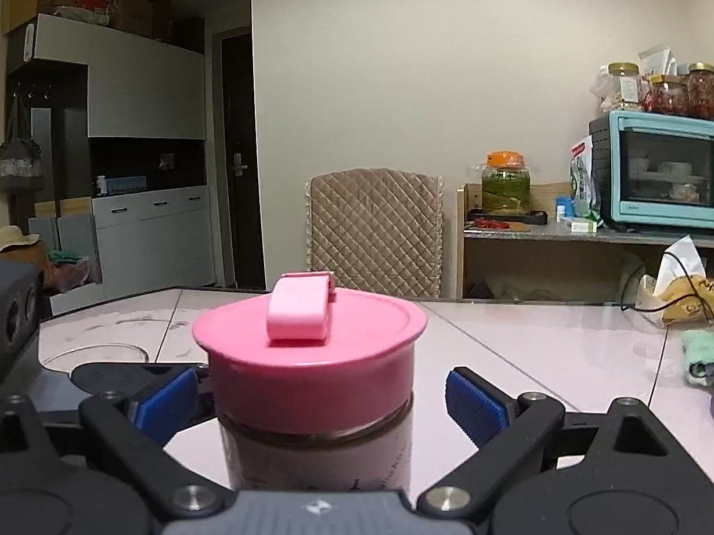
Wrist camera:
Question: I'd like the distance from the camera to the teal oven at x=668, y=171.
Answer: The teal oven at x=668, y=171 sits about 86.0 centimetres away.

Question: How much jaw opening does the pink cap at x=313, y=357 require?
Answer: I'd say 7.0 centimetres.

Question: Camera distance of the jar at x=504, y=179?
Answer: Close to 112.4 centimetres.

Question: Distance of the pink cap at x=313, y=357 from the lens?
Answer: Maybe 13.4 centimetres.

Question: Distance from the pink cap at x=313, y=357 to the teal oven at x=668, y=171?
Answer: About 121.9 centimetres.

